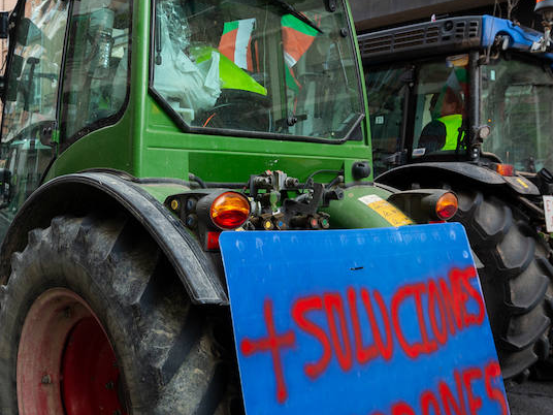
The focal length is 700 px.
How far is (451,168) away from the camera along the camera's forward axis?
4530 millimetres

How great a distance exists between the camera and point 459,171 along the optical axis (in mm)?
4446

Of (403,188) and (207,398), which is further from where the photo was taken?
(403,188)

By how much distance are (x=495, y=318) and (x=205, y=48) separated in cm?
229

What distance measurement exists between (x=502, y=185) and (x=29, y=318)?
2.93 meters

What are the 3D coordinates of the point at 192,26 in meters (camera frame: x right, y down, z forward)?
(-0.35, -0.74, 2.82)

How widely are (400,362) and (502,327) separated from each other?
6.44 feet

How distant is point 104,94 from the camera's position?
111 inches

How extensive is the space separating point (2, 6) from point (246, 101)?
27.6m

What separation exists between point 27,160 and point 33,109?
0.26m

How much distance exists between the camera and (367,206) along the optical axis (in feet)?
9.31

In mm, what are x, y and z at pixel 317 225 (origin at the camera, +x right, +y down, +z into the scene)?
(149, 72, 2766)

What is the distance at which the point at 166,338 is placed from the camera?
198 cm

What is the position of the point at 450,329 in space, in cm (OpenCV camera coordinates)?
(59, 43, 251)

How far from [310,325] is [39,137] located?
6.19ft

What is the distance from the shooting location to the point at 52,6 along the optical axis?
3304mm

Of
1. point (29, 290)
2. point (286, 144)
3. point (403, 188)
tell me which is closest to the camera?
point (29, 290)

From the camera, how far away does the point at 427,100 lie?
5648 millimetres

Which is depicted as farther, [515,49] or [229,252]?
[515,49]

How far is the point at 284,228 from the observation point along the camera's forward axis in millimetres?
2615

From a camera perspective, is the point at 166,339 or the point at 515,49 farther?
the point at 515,49

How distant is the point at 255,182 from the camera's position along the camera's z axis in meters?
2.56

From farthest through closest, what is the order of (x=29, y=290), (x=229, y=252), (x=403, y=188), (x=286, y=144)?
(x=403, y=188), (x=286, y=144), (x=29, y=290), (x=229, y=252)
